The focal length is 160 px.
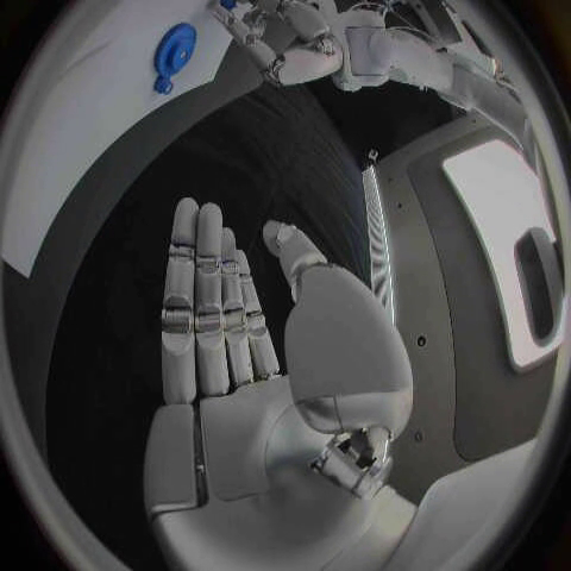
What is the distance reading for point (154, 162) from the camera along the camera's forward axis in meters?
0.213

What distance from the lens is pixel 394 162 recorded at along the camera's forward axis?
2.072 metres

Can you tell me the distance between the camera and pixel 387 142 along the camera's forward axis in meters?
2.108

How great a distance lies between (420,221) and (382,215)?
2.114 feet

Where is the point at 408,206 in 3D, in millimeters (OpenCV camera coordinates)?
(1741, -849, 1674)

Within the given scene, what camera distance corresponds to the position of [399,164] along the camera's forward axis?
195.4 cm

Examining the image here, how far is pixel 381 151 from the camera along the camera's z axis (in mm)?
2309

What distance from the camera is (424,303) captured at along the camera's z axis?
1.260 meters

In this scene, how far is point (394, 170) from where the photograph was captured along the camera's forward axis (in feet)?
6.668

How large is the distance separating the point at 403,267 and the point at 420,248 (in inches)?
10.93

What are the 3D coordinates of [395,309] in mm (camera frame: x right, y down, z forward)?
(1308, 235, 1543)

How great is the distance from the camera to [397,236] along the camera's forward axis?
1753mm

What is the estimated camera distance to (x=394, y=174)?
2020 mm

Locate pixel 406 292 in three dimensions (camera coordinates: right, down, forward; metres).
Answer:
(1.415, 0.072, 1.481)
